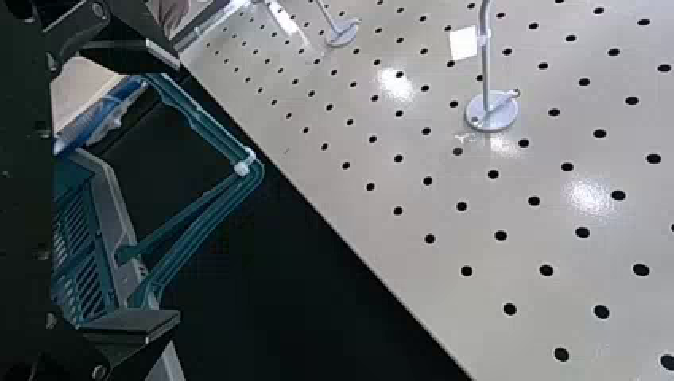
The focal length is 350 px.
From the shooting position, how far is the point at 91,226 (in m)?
0.28

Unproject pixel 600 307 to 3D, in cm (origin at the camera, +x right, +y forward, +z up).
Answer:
(12.8, 17.0, -5.9)

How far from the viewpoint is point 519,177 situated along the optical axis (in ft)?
0.70

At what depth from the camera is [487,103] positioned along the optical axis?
22.5 cm

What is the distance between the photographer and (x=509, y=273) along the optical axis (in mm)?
191

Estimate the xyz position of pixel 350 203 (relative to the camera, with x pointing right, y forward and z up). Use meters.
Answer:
(0.006, 0.250, -0.011)

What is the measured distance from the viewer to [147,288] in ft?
0.73

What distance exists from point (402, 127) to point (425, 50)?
0.08 metres

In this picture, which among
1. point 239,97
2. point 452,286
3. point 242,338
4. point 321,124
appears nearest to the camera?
point 452,286

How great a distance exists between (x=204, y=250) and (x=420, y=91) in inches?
9.21

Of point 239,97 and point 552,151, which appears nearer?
point 552,151

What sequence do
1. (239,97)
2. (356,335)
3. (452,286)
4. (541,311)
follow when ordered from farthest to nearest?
1. (239,97)
2. (356,335)
3. (452,286)
4. (541,311)

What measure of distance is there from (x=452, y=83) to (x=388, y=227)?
124mm

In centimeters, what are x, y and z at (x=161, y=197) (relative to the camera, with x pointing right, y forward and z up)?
(-19.6, 37.1, -0.9)

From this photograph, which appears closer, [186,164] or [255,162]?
[255,162]

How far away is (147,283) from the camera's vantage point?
0.735 ft

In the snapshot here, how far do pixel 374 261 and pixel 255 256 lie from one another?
11.6cm

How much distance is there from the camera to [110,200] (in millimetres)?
290

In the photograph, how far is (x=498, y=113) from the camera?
0.768 feet

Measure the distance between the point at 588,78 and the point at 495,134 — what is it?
0.227ft

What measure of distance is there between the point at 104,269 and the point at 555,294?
0.977ft

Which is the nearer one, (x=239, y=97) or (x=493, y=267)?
(x=493, y=267)

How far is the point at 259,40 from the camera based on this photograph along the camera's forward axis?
1.283 feet
